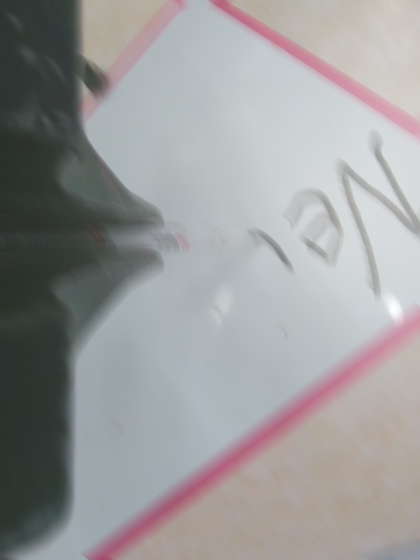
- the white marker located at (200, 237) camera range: 15 centimeters.
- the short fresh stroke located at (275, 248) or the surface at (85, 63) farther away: The surface at (85, 63).
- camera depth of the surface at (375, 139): 16 centimeters.
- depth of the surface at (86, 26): 30 centimeters.
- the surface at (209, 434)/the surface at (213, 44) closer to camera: The surface at (209, 434).
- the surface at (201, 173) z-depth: 21 centimeters.
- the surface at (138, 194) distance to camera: 24 centimeters.
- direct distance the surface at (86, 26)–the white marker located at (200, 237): 27 centimeters.
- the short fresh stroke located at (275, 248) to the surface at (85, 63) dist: 23 centimeters.
